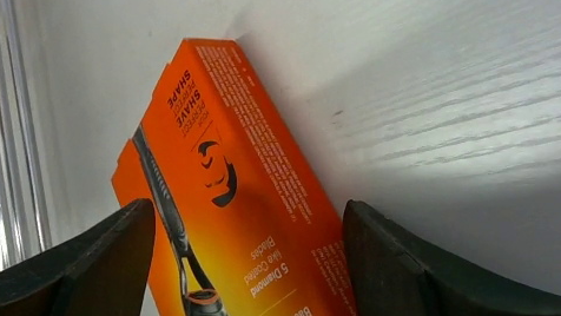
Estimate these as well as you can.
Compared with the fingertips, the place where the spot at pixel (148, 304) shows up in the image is lower.
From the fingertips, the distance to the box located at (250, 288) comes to 2.8 centimetres.
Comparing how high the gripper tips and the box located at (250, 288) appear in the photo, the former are higher.
